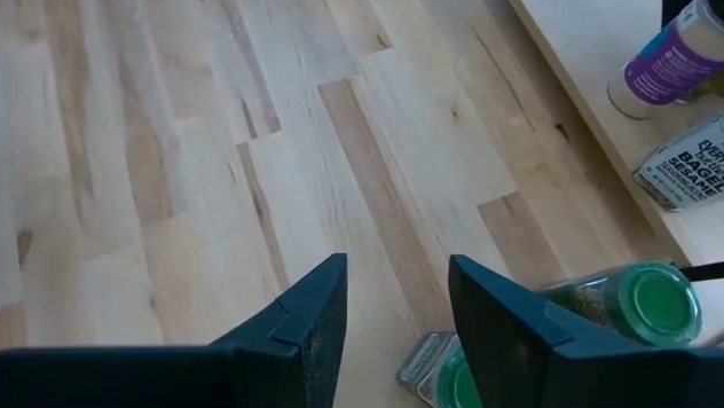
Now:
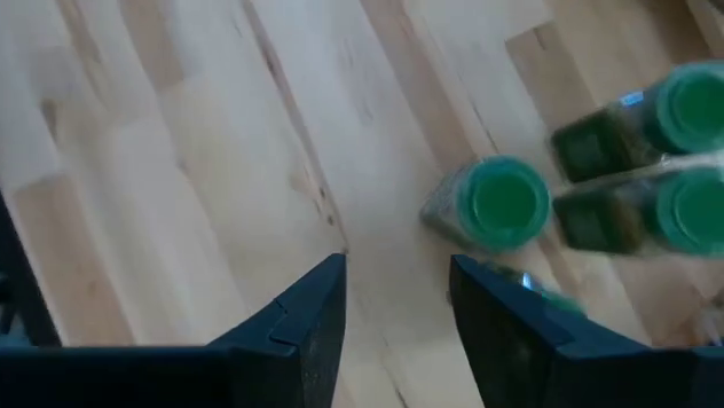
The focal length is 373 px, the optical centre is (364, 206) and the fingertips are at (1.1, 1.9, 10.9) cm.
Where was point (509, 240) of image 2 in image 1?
out of view
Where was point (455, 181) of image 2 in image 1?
[438, 352]
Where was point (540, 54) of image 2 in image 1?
[509, 219]
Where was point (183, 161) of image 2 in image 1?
[155, 298]
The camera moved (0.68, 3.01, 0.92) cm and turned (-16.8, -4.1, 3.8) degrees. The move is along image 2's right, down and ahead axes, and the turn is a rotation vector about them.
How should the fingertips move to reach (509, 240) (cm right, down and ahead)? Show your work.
Match in image 1: out of view, so can't triangulate
Depth: about 17.0 cm
Right of the camera = (x - centre x) * depth / focal length = (509 - 364) * 17.0 / 373 = 6.6 cm
Down from the camera = (y - centre y) * depth / focal length = (240 - 206) * 17.0 / 373 = 1.5 cm
From the fingertips = (right, down, depth) - fingertips = (6.6, 1.5, 17.0) - (1.1, 1.9, 10.9) = (5.5, -0.4, 6.1) cm
Between the fingers? no
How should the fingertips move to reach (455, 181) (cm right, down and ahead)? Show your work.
Match in image 1: (438, 352)
Lens distortion: small
Corrected for the turn = (438, 352) rotated by (16.8, 4.1, -3.8) degrees = (466, 232)
Parallax in y = 232 - 181 = 51 px
Pixels from centre = 232 - 206 = 26 px
Depth = (focal length * move down - pixels from centre * move ahead) / parallax = (373 * 3.01 - 26 * 0.92) / 51 = (1122.73 - 23.92) / 51 = 1098.81 / 51 = 21.5 cm
Right of the camera = (x - centre x) * depth / focal length = (455 - 364) * 21.5 / 373 = 5.2 cm
Down from the camera = (y - centre y) * depth / focal length = (181 - 206) * 21.5 / 373 = -1.4 cm
From the fingertips = (right, down, depth) - fingertips = (5.2, -1.4, 21.5) - (1.1, 1.9, 10.9) = (4.1, -3.3, 10.6) cm
Between the fingers? no
